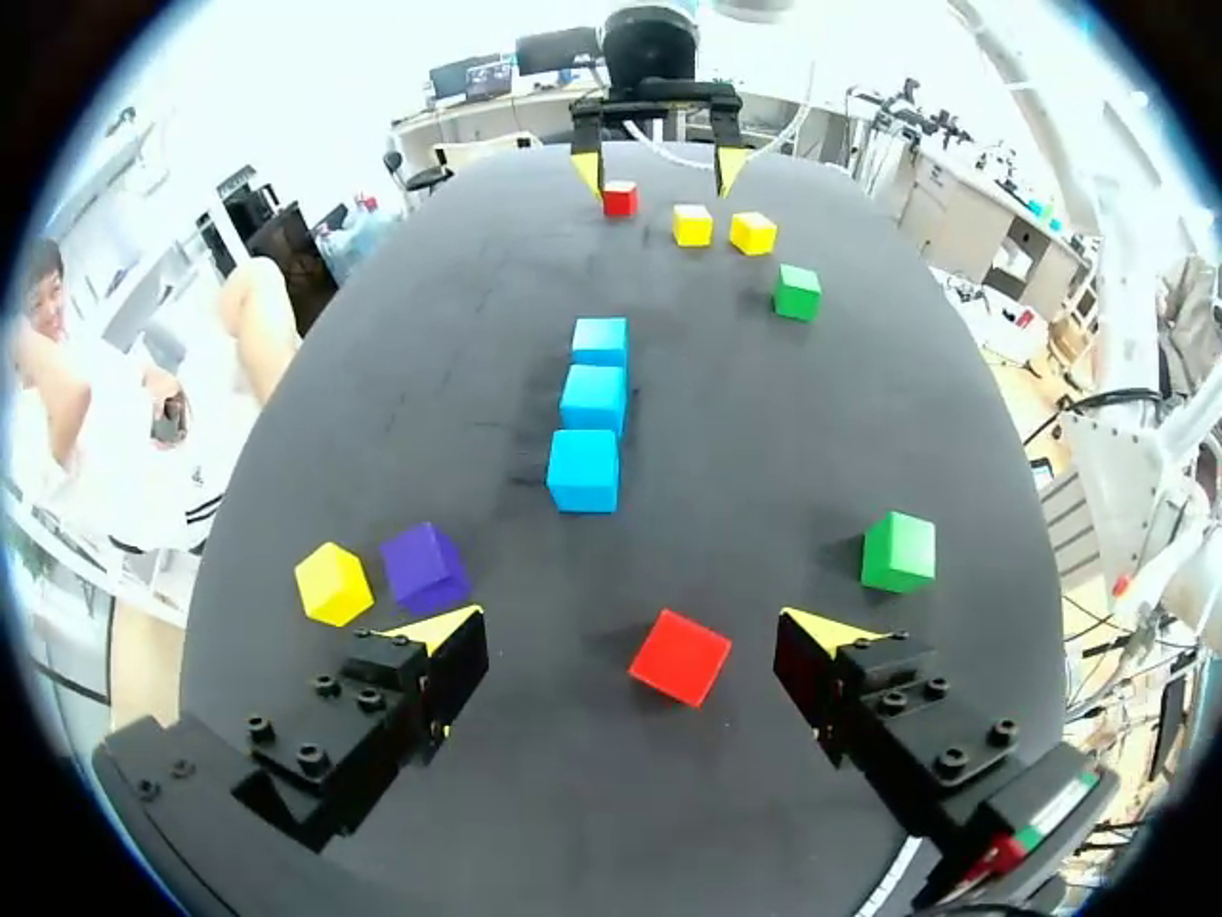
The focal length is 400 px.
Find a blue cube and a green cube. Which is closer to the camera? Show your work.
Blue cube: pixel (583, 467), depth ~ 18.3 cm
Green cube: pixel (898, 558), depth ~ 15.5 cm
Comparison: 15.5 < 18.3
Closer to the camera: green cube
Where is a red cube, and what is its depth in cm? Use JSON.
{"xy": [680, 658], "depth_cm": 14.1}
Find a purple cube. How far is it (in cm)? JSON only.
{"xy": [426, 577], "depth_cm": 15.8}
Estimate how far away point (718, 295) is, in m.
0.292
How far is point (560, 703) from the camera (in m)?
0.157
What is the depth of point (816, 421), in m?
0.230
